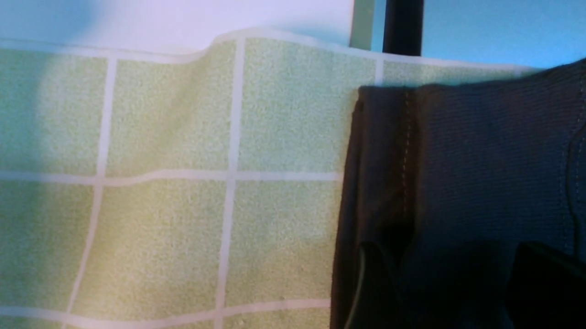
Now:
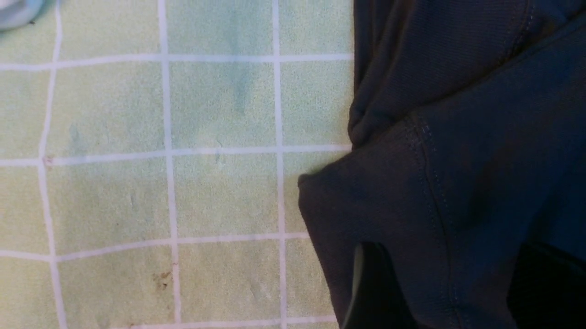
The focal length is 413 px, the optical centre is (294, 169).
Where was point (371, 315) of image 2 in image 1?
on the gripper
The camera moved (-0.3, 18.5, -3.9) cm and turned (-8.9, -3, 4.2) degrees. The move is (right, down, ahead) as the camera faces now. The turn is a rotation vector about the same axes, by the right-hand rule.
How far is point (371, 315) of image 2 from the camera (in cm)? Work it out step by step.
In image 1: it moves with the camera, so can't triangulate
Depth by eye ≈ 8.5 cm
